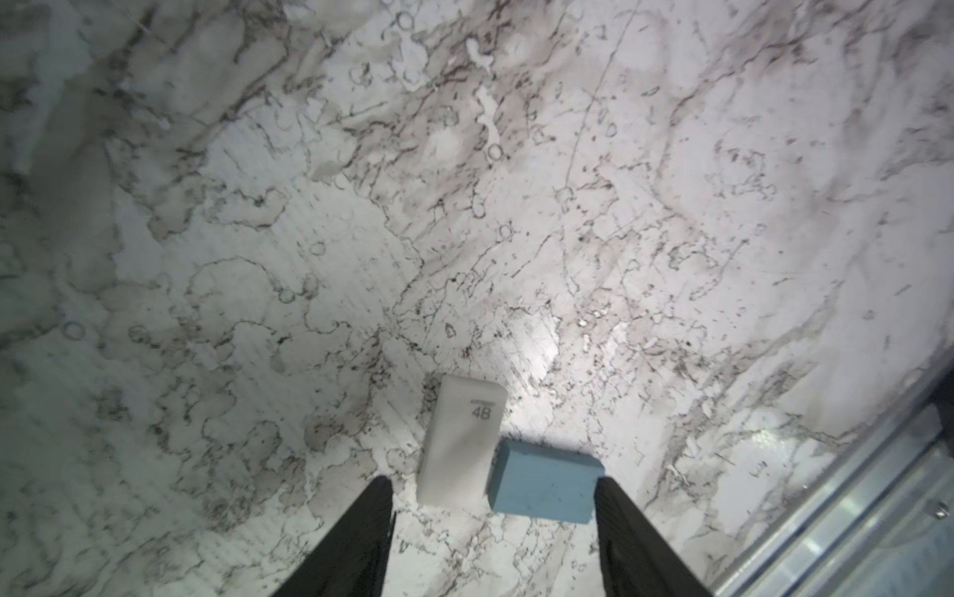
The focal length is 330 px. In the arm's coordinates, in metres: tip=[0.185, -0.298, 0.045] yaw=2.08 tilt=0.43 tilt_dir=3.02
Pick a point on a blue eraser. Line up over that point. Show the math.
Blue eraser: pixel (543, 482)
Spot straight below the gripper: (469, 446)
Gap right in the picture: about 0.030 m
Gap up in the picture: about -0.019 m
Picture right, in the arm's axes = (cos(yaw), sin(yaw)) = (cos(2.08), sin(2.08)) = (-0.487, 0.873)
Picture up, in the arm's axes = (-sin(yaw), cos(yaw)) = (-0.873, -0.487)
Move = gap right * picture right + gap up * picture up = 0.030 * (-0.487, 0.873) + (-0.019) * (-0.873, -0.487) = (0.002, 0.035) m
New position = tip + move = (0.185, -0.298) + (0.002, 0.035) = (0.187, -0.263) m
Length of the move = sqrt(0.002^2 + 0.035^2) = 0.035 m
Lined up already (within 0.02 m)? 0.035 >= 0.02, so no
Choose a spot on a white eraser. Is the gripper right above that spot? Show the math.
White eraser: pixel (461, 438)
Spot straight below the gripper: (469, 446)
Gap right in the picture: about -0.003 m
Gap up in the picture: about 0.003 m
Picture right, in the arm's axes = (cos(yaw), sin(yaw)) = (cos(2.08), sin(2.08)) = (-0.487, 0.873)
Picture up, in the arm's axes = (-sin(yaw), cos(yaw)) = (-0.873, -0.487)
Move = gap right * picture right + gap up * picture up = -0.003 * (-0.487, 0.873) + 0.003 * (-0.873, -0.487) = (-0.001, -0.004) m
New position = tip + move = (0.185, -0.298) + (-0.001, -0.004) = (0.184, -0.302) m
Length of the move = sqrt((-0.001)^2 + (-0.004)^2) = 0.004 m
Lined up (within 0.02 m)? 0.004 < 0.02, so yes
